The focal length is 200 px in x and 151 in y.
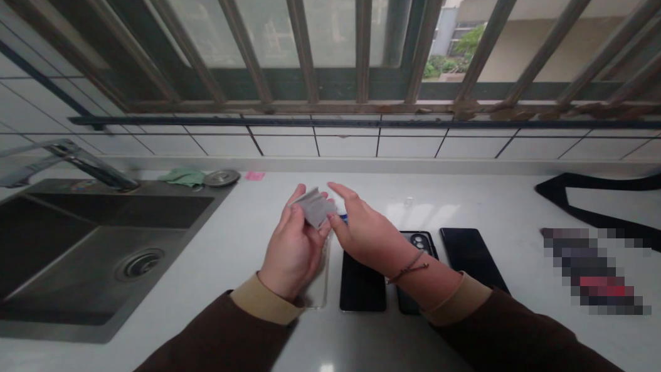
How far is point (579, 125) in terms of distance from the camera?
371mm

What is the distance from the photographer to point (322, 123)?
17.79 inches

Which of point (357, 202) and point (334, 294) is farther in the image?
point (334, 294)

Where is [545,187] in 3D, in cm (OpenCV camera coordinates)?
(51.6, 0.5, 42.9)

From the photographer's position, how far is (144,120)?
51.0cm

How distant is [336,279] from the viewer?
319mm

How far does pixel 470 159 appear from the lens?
0.473 meters

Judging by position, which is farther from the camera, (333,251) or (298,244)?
(333,251)

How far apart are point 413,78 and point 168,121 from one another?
0.542 m

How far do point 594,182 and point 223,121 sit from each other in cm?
87.5

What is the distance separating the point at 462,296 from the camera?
198 mm

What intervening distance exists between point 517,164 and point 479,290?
0.454m

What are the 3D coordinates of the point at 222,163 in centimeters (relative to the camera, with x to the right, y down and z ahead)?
(-29.6, -8.3, 60.0)

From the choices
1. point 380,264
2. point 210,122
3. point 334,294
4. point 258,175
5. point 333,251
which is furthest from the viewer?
point 258,175

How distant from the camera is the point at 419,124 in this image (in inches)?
16.39

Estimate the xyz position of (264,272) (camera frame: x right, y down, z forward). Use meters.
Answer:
(-0.079, 0.140, 0.252)

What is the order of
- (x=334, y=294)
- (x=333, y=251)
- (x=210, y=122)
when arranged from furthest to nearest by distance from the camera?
(x=210, y=122), (x=333, y=251), (x=334, y=294)

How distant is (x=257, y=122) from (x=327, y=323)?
50.7 centimetres

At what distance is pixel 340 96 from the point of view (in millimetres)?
507

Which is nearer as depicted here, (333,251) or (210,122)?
(333,251)

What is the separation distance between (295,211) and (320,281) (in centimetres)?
16.6

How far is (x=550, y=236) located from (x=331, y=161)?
1.644 ft

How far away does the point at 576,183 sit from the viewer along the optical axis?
1.358 ft
